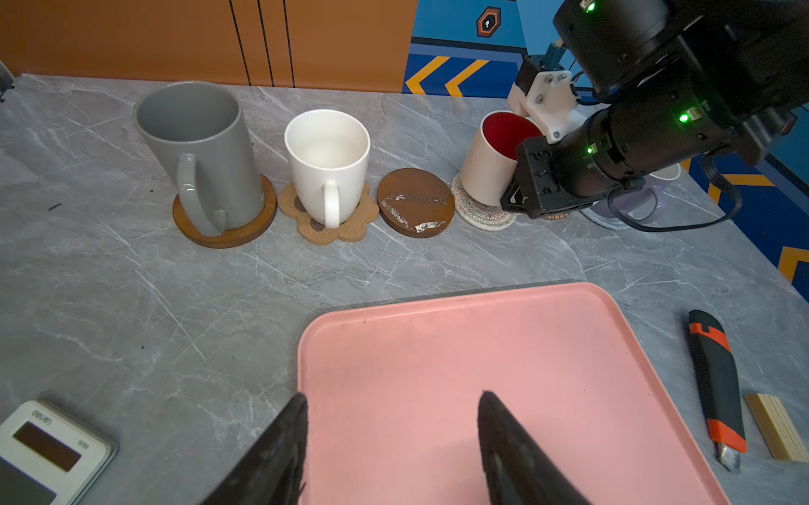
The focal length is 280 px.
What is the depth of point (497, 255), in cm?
37.8
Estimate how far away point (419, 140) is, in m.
0.472
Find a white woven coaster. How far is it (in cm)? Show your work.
Pixel: (477, 216)
Endpoints: (450, 188), (506, 227)
Size in the image = √((506 − 450)² + (227 − 188)²) = 68 px
Actual size ≈ 9.4 cm
Depth = focal length × actual size / size in the image = 280 × 9.4 / 68 = 38.7 cm
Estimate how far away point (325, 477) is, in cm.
23.0
